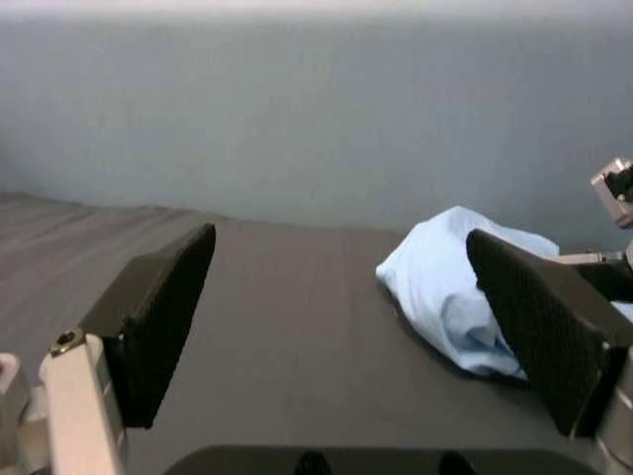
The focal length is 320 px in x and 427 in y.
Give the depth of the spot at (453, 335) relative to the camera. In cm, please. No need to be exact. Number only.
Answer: 37
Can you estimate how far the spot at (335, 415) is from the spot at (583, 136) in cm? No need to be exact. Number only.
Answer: 67
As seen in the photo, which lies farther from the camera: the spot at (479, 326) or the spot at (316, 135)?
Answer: spot at (316, 135)
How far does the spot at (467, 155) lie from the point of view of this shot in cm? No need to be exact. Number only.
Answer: 69
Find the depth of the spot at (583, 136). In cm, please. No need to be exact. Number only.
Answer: 64
